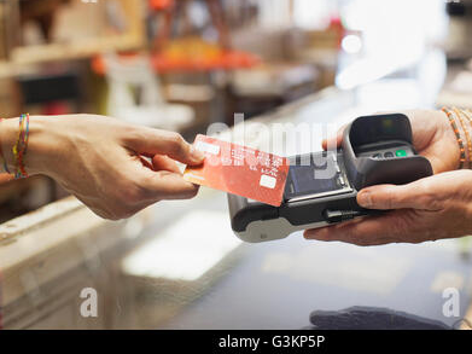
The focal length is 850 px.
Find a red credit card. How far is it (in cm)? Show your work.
Position in the image: (239, 170)
Edge pixels: (187, 167), (285, 183)
Size in pixels = √((285 − 187)² + (183 − 167)²) = 99 px
True size ≈ 8.0 cm
Depth = focal length × true size ÷ size in pixels = 850 × 8.0 ÷ 99 = 68.7 cm
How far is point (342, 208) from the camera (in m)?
0.697
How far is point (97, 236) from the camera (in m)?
0.801
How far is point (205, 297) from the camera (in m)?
0.692
